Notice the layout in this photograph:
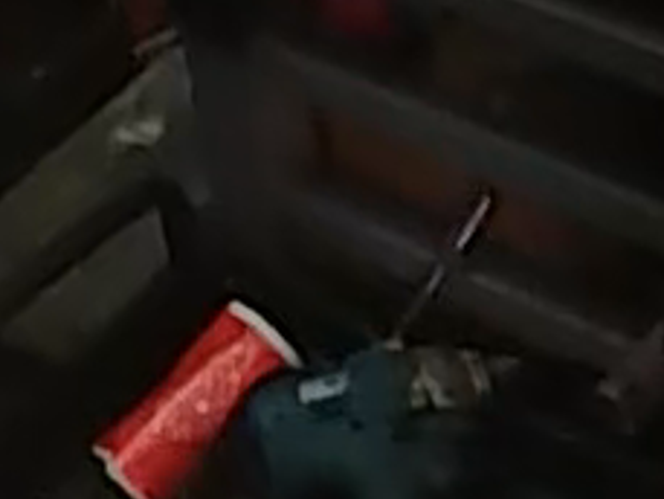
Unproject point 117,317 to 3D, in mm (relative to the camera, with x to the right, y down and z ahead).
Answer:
(-127, 40, 1185)

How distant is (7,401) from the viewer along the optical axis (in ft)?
3.986

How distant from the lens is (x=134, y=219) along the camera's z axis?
116.2 cm

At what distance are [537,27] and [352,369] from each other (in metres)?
0.220

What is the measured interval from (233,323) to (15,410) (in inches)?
8.11

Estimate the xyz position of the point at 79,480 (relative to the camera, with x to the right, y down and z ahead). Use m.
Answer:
(-0.150, 0.137, 1.198)

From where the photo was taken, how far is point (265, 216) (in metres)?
1.159

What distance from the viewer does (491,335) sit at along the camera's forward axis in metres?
1.100

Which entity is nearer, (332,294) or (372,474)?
(372,474)

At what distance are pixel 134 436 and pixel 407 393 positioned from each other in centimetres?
15.6

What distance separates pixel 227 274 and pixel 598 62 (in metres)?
0.330

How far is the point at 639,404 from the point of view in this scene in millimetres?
1039

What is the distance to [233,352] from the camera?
3.490ft

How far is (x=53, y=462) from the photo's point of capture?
1.206m

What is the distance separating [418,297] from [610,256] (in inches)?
5.57

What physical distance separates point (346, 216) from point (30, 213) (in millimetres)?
327

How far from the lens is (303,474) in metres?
1.053

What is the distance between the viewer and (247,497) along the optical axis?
1.077 m

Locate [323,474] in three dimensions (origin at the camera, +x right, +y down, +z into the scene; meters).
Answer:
(-0.004, 0.118, 1.046)
